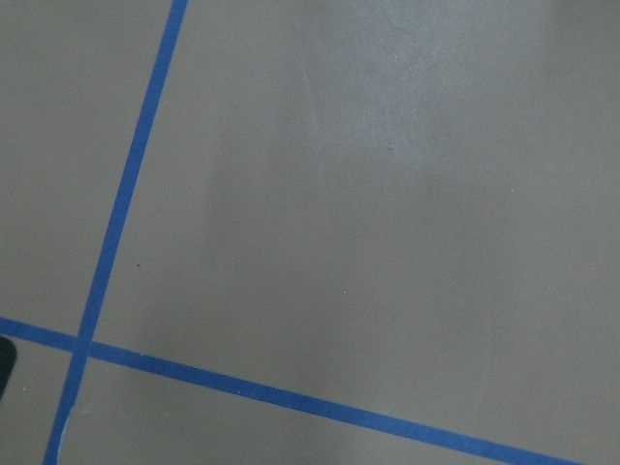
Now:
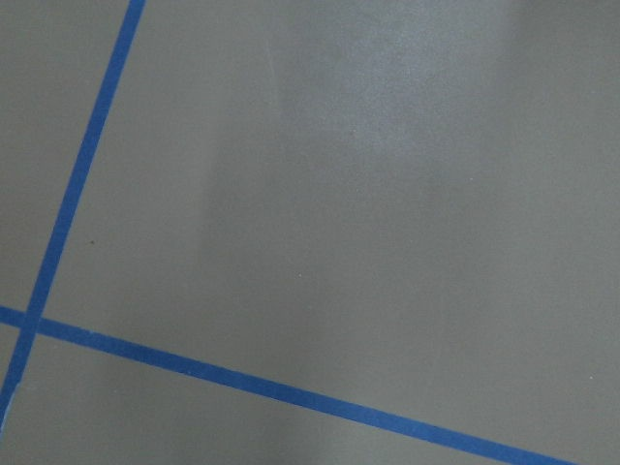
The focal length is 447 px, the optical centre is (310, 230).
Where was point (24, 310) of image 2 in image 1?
[75, 334]
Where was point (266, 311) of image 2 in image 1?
[312, 328]
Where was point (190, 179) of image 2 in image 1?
[232, 200]
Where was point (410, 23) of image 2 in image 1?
[444, 36]
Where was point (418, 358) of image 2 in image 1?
[466, 371]
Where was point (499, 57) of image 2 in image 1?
[535, 66]
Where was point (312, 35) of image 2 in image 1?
[347, 52]
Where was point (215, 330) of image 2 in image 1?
[262, 349]
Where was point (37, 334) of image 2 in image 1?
[89, 358]
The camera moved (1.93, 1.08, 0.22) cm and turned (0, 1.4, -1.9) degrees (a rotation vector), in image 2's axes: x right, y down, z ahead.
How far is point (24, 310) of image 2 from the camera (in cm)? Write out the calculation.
In image 1: (75, 334)
Lens distortion: small
Without the rotation = (75, 334) rotated by (0, -1.4, 1.9) degrees = (57, 327)
Shift in x = 57 − 24 = 33 px
Pixels from centre = 57 − 310 = -253 px
Depth = (focal length × move right − pixels from centre × move ahead) / shift = (447 × 1.93 − (-253) × 0.22) / 33 = (862.71 − (-55.66)) / 33 = 918.37 / 33 = 27.8 cm
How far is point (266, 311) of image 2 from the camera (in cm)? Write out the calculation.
In image 1: (312, 328)
Lens distortion: small
Without the rotation = (312, 328) rotated by (0, -1.4, 1.9) degrees = (298, 328)
Shift in x = 298 − 266 = 32 px
Pixels from centre = 298 − 310 = -12 px
Depth = (focal length × move right − pixels from centre × move ahead) / shift = (447 × 1.93 − (-12) × 0.22) / 32 = (862.71 − (-2.64)) / 32 = 865.35 / 32 = 27.0 cm
